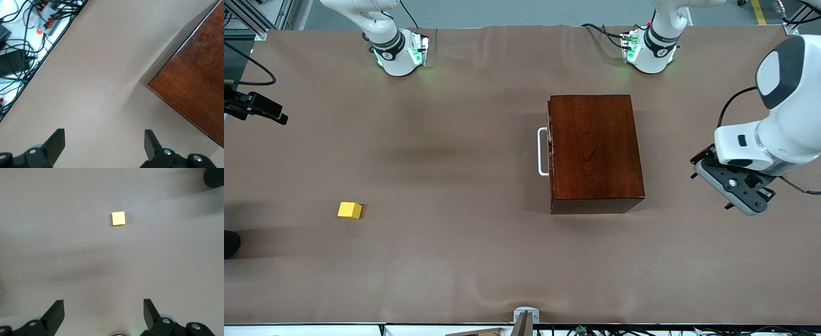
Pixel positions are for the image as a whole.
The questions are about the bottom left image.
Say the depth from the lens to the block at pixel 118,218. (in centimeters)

53.1 centimeters

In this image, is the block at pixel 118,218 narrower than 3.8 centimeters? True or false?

false

